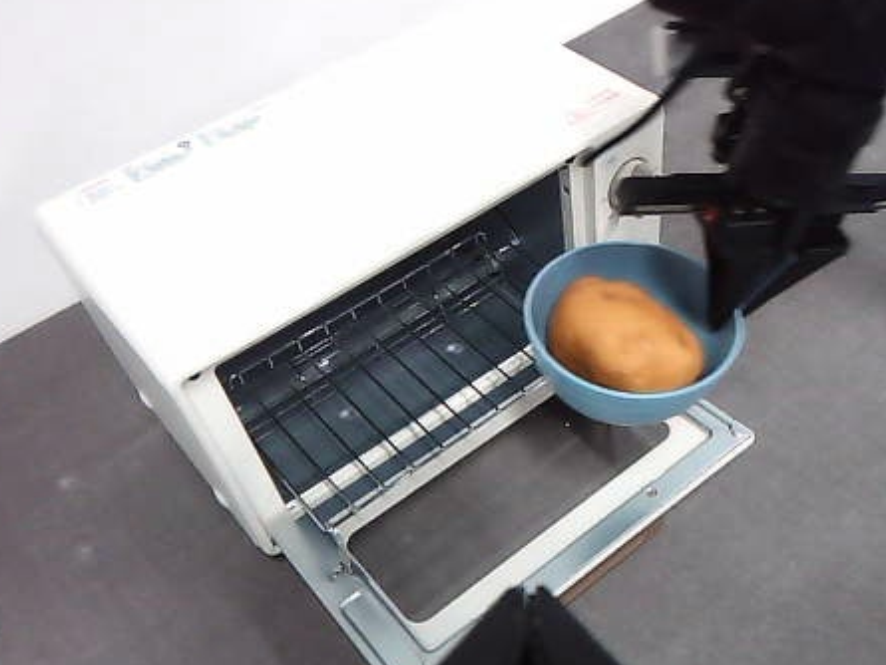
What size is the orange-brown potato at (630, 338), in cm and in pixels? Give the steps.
Physical span: about 9.5 cm
Endpoints: (552, 312), (703, 363)
Span in the image = sqrt((703 - 552)^2 + (363 - 312)^2) = 159 px
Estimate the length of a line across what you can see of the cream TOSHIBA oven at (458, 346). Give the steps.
Physical span: about 38.1 cm
Endpoints: (296, 87), (595, 564)
Span in the image = sqrt((595 - 296)^2 + (564 - 87)^2) = 563 px
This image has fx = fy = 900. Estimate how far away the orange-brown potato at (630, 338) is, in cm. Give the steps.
Distance = focal length * physical span / span in the image = 900 * 9.5 / 159 = 53.8 cm
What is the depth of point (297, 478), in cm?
59.2
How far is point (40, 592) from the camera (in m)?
0.632
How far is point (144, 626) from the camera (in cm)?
60.8
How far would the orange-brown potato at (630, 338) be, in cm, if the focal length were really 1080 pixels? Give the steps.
Distance = focal length * physical span / span in the image = 1080 * 9.5 / 159 = 64.5 cm
